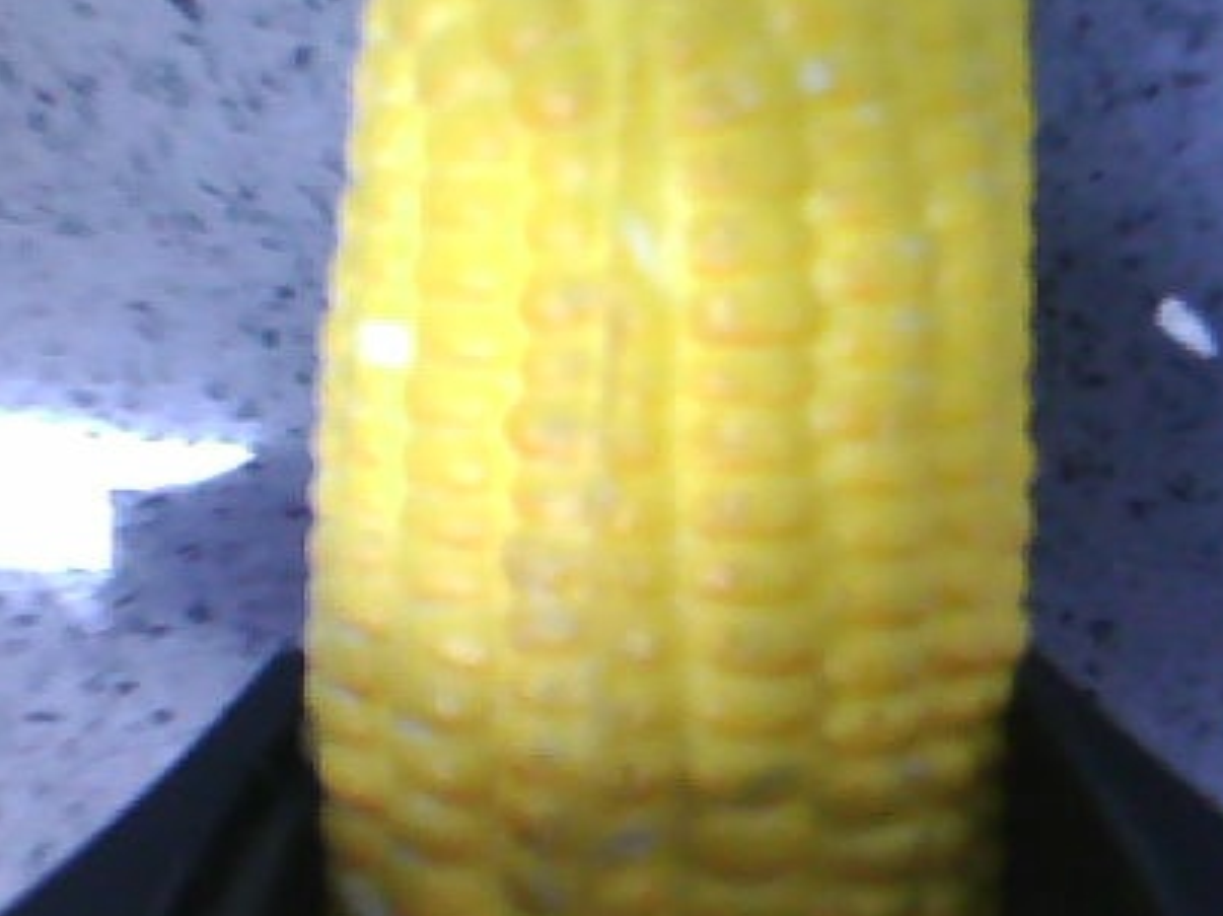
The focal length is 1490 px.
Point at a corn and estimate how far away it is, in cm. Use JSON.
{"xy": [664, 637], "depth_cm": 8.1}
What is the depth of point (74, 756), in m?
0.156
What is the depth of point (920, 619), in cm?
8.5
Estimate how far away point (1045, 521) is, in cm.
15.9
